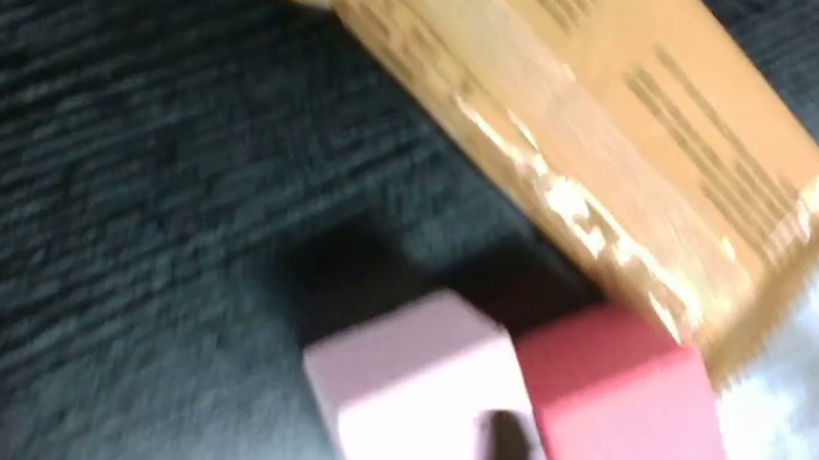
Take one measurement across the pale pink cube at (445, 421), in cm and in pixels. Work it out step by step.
Actual span ~ 3.8 cm
Opposite edges: (341, 459), (526, 392)
Span in the image = sqrt((526 - 341)**2 + (459 - 392)**2) = 197 px
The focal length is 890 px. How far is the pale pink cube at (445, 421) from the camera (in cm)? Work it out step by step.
Distance = focal length * actual span / span in the image = 890 * 3.8 / 197 = 17.2 cm
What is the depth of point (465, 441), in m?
0.170
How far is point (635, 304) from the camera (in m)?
0.203
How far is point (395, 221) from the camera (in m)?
0.202
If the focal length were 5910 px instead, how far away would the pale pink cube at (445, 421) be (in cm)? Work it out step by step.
Distance = focal length * actual span / span in the image = 5910 * 3.8 / 197 = 114.0 cm
